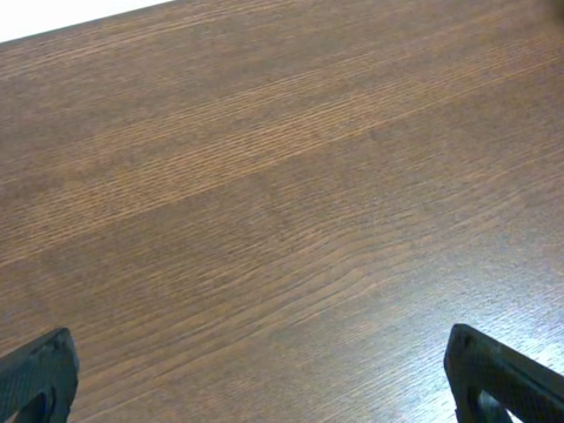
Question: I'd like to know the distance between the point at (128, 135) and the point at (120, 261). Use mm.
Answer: 86 millimeters.

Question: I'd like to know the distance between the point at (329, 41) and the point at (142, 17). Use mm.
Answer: 145 millimeters.

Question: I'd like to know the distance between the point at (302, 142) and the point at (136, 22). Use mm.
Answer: 152 millimeters.

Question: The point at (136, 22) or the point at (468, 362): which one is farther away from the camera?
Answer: The point at (136, 22).

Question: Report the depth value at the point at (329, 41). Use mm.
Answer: 306 millimeters.

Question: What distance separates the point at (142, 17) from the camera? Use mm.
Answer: 279 millimeters.

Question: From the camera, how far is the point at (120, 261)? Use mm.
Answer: 240 millimeters.

